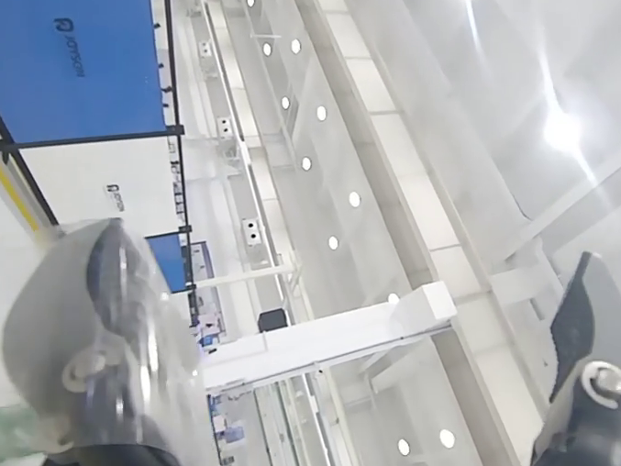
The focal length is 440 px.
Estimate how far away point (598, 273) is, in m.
0.104
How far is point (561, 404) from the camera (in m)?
0.080
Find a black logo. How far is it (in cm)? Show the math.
Pixel: (63, 25)
Edge pixels: (62, 18), (76, 75)
Size in pixels = sqrt((76 - 62)^2 + (75 - 18)^2) = 59 px
Actual size ≈ 31.6 cm
Distance = focal length * actual size / size in pixels = 440 * 31.6 / 59 = 235.7 cm
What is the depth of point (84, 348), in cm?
7.9
